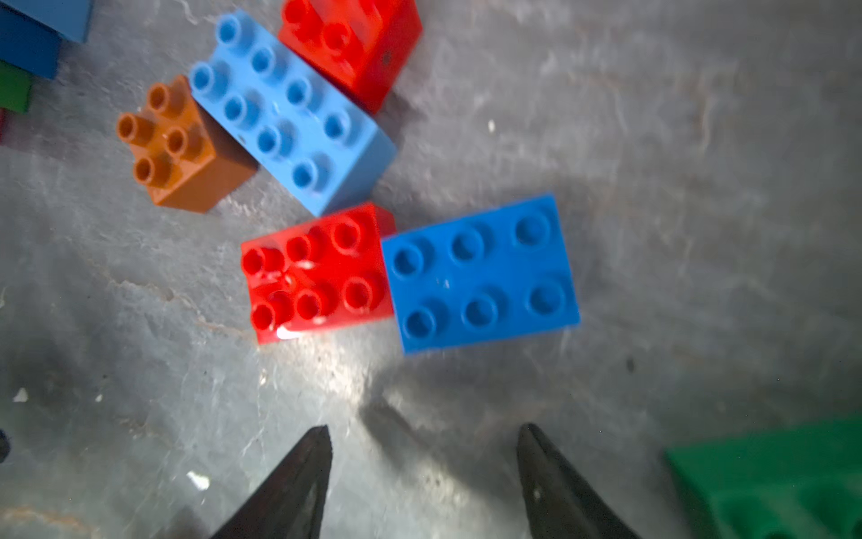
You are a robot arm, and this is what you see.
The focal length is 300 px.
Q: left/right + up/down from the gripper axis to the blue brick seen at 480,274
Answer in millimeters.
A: 15 millimeters right, 50 millimeters up
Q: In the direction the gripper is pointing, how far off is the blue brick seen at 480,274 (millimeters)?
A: Around 10 millimeters
